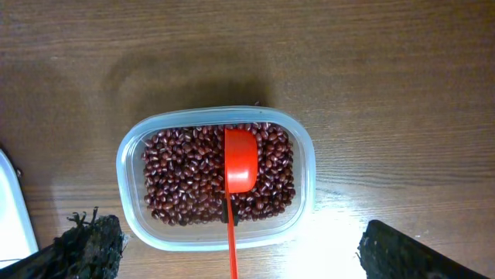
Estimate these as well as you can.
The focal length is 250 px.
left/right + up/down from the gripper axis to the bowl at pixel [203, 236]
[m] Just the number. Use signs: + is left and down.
[0.037, 0.100]
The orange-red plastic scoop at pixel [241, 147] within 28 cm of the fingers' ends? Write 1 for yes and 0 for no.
1
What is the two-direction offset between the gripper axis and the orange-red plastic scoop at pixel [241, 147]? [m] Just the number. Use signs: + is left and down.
[0.004, 0.022]
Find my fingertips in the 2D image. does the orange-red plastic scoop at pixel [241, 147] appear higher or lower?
higher
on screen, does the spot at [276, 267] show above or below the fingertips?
below
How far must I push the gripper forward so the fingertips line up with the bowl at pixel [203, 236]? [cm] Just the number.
9.4
